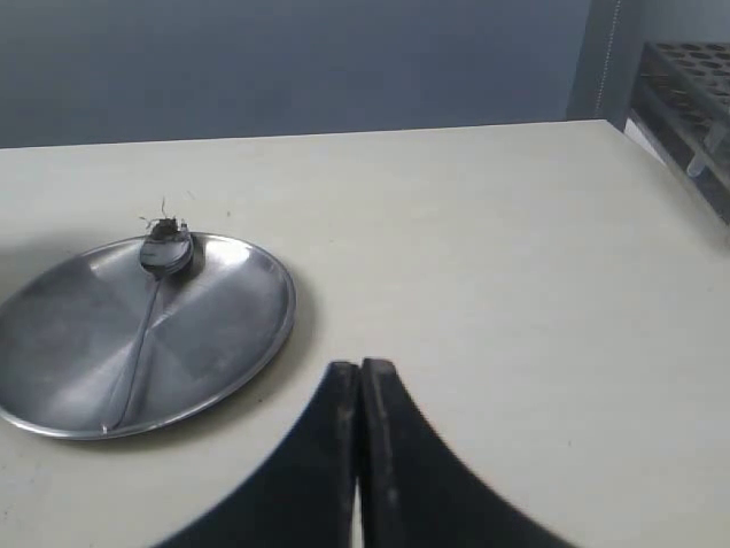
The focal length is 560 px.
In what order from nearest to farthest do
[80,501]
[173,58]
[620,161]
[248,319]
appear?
[80,501] → [248,319] → [620,161] → [173,58]

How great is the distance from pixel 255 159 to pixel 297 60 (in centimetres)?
29.4

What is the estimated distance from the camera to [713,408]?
341mm

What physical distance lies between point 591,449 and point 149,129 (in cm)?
78.1

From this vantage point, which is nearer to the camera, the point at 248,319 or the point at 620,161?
the point at 248,319

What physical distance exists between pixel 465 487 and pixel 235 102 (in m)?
0.87

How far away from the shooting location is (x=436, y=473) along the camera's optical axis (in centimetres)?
7.6

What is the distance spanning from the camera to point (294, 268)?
18.00 inches

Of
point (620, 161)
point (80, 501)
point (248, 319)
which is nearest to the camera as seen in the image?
point (80, 501)

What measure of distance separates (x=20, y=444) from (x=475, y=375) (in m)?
0.27

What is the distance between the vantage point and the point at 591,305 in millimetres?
416

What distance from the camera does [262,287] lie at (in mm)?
420

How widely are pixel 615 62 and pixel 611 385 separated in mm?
761

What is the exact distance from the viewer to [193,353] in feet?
1.23

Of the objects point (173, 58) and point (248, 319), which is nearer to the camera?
point (248, 319)

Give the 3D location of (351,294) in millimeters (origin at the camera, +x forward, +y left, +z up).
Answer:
(430, 10, -16)

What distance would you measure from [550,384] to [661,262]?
0.17 metres

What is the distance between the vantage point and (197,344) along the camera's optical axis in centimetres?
38.3

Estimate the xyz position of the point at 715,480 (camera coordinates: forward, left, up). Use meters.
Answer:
(0.304, -0.184, -0.108)

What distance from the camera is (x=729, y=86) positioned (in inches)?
20.00

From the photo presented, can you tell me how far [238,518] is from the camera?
65 mm

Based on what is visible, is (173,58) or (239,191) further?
(173,58)

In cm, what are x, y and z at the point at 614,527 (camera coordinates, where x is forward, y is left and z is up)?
(28.5, -12.2, -12.4)
